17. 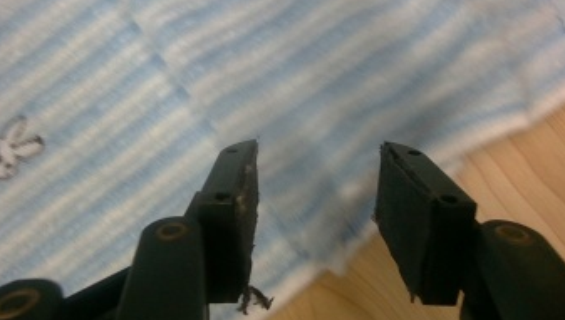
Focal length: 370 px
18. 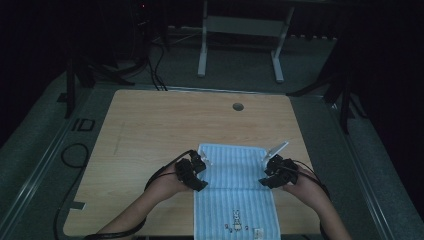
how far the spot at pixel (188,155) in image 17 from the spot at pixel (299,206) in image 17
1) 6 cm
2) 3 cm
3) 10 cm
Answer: 1
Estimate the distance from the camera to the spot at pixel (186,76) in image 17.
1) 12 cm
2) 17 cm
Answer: 2
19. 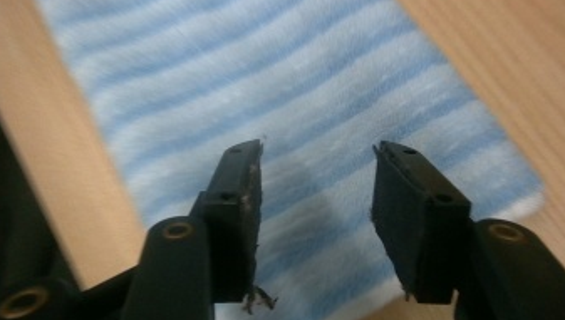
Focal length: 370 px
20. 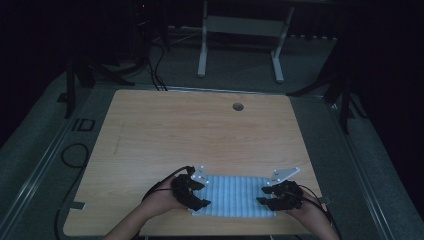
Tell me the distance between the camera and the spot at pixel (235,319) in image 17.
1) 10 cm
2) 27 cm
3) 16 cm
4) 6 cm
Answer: 3
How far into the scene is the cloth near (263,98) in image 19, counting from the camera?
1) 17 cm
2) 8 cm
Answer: 1
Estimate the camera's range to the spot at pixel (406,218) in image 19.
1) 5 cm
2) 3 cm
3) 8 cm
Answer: 3
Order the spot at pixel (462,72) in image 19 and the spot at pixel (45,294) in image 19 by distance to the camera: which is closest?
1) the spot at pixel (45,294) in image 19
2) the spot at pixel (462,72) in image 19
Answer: 1
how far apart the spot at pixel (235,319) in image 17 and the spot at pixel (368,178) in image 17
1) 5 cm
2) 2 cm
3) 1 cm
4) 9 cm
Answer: 4
